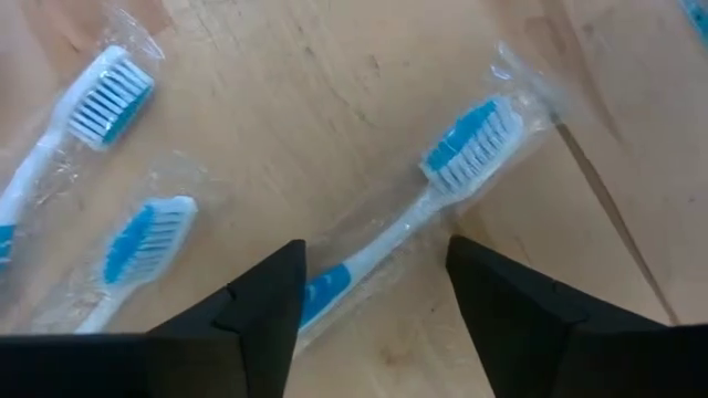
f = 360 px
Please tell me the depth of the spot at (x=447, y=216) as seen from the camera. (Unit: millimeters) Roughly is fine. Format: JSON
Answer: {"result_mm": 99}
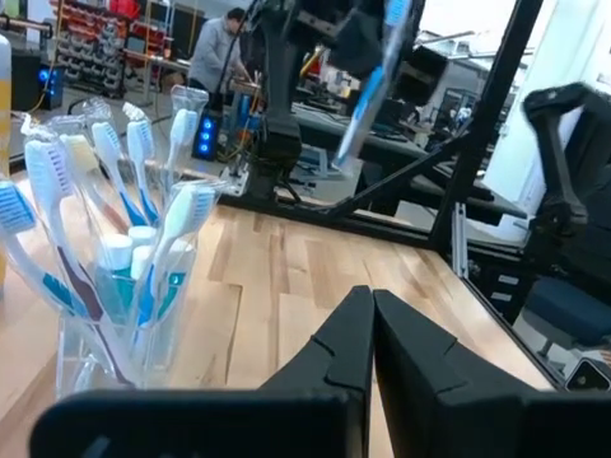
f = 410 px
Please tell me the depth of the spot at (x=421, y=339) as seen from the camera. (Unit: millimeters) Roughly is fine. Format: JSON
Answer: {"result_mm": 73}
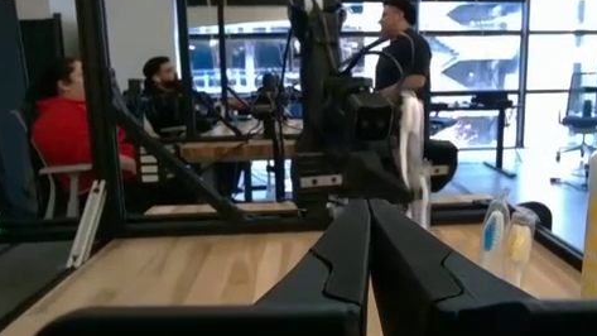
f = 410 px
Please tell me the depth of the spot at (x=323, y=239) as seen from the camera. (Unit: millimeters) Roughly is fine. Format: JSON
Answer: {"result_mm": 81}
